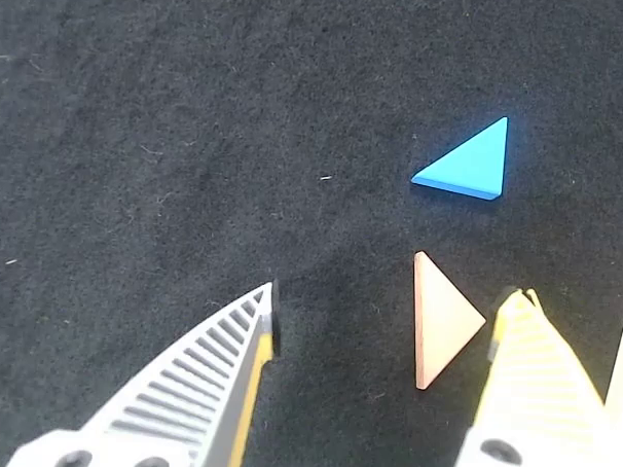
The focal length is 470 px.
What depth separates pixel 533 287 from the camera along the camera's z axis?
18.3cm

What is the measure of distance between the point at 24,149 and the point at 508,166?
184 millimetres

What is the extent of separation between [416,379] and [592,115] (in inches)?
5.31

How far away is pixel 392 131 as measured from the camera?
0.613 ft

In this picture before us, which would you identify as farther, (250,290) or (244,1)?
(244,1)

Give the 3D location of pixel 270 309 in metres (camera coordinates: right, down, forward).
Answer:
(-0.011, 0.020, 0.121)

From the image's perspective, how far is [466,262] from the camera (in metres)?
0.18

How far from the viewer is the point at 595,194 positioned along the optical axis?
0.638 feet

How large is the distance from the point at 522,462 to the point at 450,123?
5.66 inches

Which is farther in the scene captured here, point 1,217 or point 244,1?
point 244,1

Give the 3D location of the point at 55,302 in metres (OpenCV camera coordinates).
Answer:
(-0.087, 0.023, 0.157)

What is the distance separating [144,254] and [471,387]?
127 mm

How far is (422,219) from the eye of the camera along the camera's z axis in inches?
7.15

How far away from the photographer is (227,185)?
0.568 ft

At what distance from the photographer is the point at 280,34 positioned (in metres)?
0.19

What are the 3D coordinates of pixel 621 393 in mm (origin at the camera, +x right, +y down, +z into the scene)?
(118, 61, 182)

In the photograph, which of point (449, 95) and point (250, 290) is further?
point (449, 95)

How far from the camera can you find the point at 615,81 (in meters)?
0.21

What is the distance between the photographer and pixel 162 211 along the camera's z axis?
0.17 meters

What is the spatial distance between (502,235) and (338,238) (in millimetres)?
65

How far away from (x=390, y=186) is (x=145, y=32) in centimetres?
11.2
